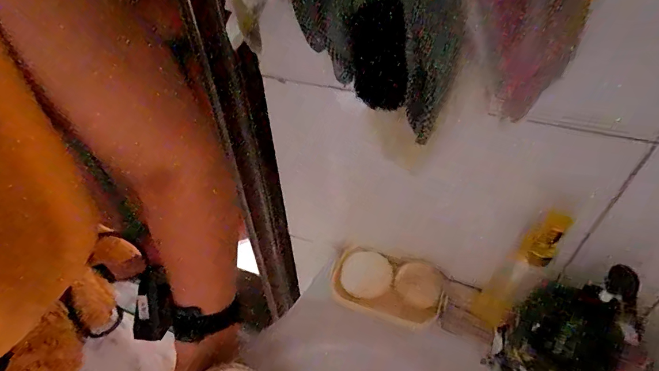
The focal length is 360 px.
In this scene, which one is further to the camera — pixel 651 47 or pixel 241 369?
pixel 241 369

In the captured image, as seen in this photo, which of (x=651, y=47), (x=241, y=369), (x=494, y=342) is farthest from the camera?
(x=494, y=342)

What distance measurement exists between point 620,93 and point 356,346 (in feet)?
1.111

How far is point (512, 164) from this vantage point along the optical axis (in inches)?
13.18

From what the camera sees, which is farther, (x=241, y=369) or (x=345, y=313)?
(x=345, y=313)

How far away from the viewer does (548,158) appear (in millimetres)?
312

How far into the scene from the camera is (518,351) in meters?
0.360

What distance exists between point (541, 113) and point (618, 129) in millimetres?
53

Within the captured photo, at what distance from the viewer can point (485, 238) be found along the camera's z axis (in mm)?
403

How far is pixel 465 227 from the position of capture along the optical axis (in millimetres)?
409

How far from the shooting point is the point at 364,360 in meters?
0.405

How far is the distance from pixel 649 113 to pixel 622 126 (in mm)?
18

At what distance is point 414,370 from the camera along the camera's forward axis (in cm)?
39.8

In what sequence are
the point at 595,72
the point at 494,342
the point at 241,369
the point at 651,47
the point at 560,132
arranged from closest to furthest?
the point at 651,47
the point at 595,72
the point at 560,132
the point at 241,369
the point at 494,342

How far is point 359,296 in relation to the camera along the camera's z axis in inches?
17.44

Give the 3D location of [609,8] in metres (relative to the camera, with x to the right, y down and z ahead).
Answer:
(0.135, -0.085, 0.176)

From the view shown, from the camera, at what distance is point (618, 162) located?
0.288m

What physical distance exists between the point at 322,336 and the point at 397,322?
0.290ft

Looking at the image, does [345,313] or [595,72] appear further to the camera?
[345,313]

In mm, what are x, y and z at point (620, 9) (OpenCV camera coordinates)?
(139, -84, 174)

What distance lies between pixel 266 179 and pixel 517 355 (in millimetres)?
328

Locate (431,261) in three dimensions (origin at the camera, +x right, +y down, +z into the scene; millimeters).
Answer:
(127, 95, 455)

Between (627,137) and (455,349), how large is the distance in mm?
267
